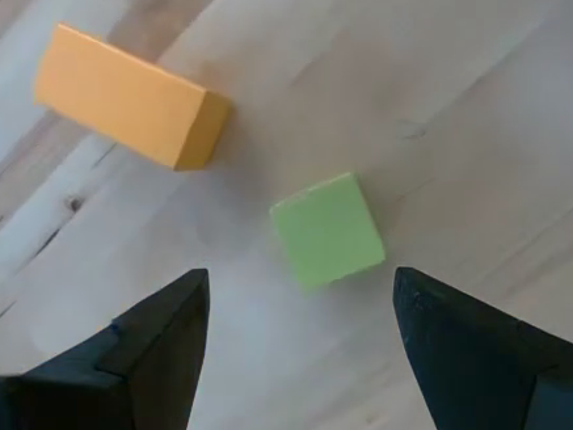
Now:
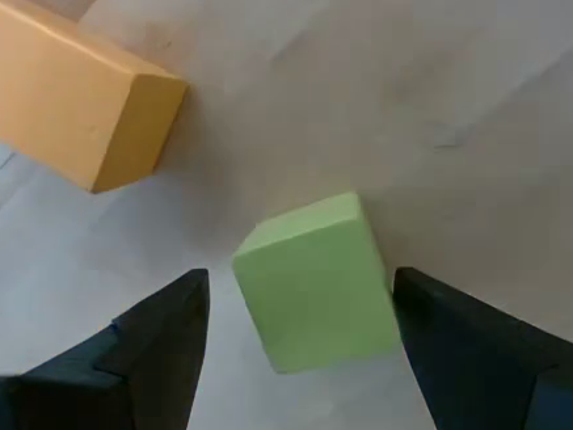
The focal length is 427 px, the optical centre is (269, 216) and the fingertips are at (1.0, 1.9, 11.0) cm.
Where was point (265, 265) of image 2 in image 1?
[292, 220]
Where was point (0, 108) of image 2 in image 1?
[116, 115]
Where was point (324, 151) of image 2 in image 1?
[328, 143]
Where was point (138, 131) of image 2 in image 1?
[203, 131]
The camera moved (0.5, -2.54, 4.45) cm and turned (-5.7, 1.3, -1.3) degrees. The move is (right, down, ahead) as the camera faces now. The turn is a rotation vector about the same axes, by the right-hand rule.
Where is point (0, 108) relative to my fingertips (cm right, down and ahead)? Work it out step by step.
In image 1: (116, 115)
Lens distortion: small
Without the rotation = (116, 115) rotated by (5.7, -1.3, 1.3) degrees = (103, 64)
Parallax in x = 103 - 0 = 103 px
Pixels from centre = 103 - 269 = -166 px
Depth = (focal length * move right - pixels from centre * move ahead) / parallax = (427 * 0.5 - (-166) * 4.45) / 103 = (213.5 - (-738.7)) / 103 = 952.2 / 103 = 9.2 cm
Right of the camera = (x - centre x) * depth / focal length = (0 - 269) * 9.2 / 427 = -5.8 cm
Down from the camera = (y - centre y) * depth / focal length = (108 - 216) * 9.2 / 427 = -2.3 cm
Offset = (right, down, depth) - fingertips = (-5.8, -2.3, 9.2) - (1.0, 1.9, 11.0) = (-6.8, -4.2, -1.8) cm
Is that point where the fingertips would close? no
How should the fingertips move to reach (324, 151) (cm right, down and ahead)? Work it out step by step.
In image 1: (328, 143)
Lens distortion: small
Without the rotation = (328, 143) rotated by (5.7, -1.3, 1.3) degrees = (322, 100)
Parallax in y = 100 - 151 = -51 px
Pixels from centre = 100 - 216 = -116 px
Depth = (focal length * move down - pixels from centre * move ahead) / parallax = (427 * (-2.54) - (-116) * 4.45) / (-51) = (-1084.58 - (-516.2)) / (-51) = -568.38 / (-51) = 11.1 cm
Right of the camera = (x - centre x) * depth / focal length = (324 - 269) * 11.1 / 427 = 1.4 cm
Down from the camera = (y - centre y) * depth / focal length = (151 - 216) * 11.1 / 427 = -1.7 cm
Offset = (right, down, depth) - fingertips = (1.4, -1.7, 11.1) - (1.0, 1.9, 11.0) = (0.4, -3.6, 0.1) cm
Is that point where the fingertips would close? no
